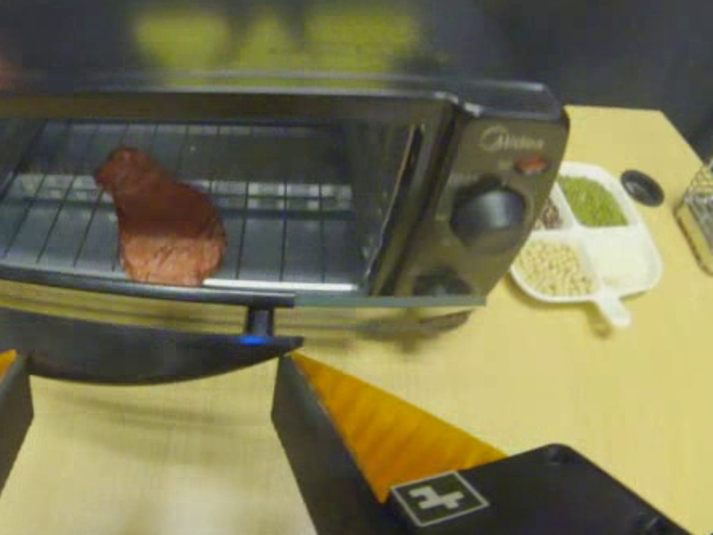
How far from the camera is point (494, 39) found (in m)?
0.22

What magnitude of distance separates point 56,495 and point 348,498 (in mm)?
222

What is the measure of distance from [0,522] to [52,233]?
0.718 ft

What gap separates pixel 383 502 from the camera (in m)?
0.09

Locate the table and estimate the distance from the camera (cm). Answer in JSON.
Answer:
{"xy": [151, 494], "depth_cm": 24.4}

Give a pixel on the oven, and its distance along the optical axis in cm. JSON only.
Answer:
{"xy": [231, 109], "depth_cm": 17.4}

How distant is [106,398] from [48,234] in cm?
12.7

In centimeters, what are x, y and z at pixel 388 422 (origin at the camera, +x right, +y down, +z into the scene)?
(1.1, 4.4, 12.5)

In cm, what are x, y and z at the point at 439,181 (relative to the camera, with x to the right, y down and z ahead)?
(3.7, -3.9, 21.7)

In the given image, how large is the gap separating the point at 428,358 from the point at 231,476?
5.82 inches

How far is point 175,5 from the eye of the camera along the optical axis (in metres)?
0.21

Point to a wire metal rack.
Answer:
(277, 212)

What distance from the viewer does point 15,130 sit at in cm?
28.7

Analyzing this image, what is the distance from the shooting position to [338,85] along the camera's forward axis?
0.18 m

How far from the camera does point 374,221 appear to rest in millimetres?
287

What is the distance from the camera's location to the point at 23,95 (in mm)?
156

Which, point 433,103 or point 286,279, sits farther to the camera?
point 286,279

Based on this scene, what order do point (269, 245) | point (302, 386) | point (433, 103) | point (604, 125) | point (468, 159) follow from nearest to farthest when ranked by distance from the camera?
point (302, 386) → point (433, 103) → point (468, 159) → point (269, 245) → point (604, 125)

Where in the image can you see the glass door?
(87, 285)

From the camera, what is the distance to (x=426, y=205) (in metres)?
0.23

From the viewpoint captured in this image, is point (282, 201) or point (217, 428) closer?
point (217, 428)
